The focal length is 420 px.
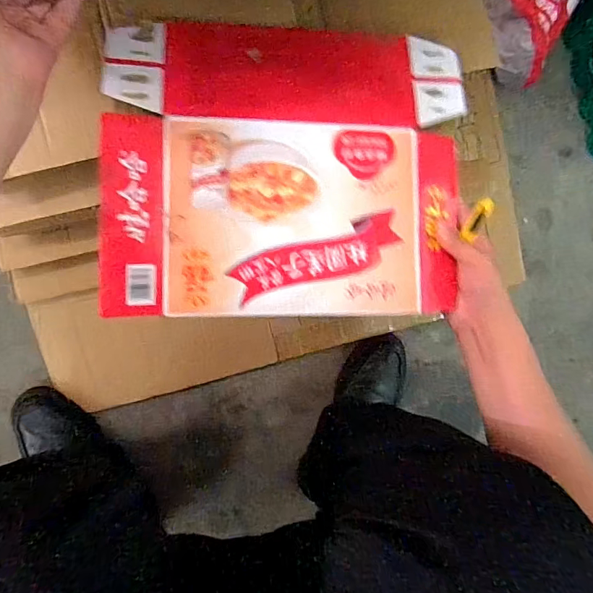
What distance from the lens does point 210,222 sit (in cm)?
42.0

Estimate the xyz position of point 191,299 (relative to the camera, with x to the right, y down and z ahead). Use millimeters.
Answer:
(-110, 1, 429)

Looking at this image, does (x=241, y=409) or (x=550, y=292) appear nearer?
(x=241, y=409)

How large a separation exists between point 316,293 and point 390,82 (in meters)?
0.256

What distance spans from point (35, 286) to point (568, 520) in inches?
25.40

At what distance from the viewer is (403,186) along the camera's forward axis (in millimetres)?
457

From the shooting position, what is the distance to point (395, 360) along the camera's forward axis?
2.392ft

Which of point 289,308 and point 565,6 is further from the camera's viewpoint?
point 565,6

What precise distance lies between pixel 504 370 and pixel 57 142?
0.550 meters

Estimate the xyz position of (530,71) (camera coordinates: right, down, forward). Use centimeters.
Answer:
(38.3, -37.4, 67.5)

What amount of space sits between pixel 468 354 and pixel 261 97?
0.374 metres

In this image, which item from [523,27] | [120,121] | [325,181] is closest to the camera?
[120,121]

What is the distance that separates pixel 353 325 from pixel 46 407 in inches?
19.72

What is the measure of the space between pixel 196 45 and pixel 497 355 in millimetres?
473

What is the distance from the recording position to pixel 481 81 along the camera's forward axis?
0.696 m

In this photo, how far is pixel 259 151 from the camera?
422 millimetres

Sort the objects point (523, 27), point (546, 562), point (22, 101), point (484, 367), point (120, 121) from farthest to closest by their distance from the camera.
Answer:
point (523, 27), point (484, 367), point (120, 121), point (546, 562), point (22, 101)

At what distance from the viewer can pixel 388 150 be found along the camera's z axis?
45.2cm

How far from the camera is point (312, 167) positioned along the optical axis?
43.5 cm

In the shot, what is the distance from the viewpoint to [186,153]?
0.404 meters

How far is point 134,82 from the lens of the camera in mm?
393

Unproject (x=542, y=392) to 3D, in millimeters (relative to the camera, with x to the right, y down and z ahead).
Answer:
(253, 94, 476)

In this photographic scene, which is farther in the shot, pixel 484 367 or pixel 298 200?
pixel 484 367
